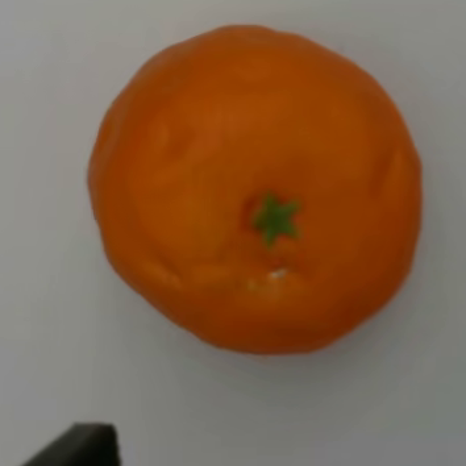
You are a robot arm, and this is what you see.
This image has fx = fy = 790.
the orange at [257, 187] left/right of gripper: left
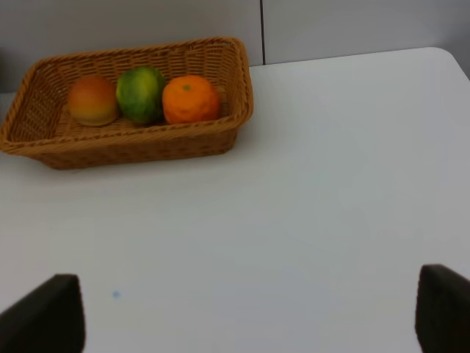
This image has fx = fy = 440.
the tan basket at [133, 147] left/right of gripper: left
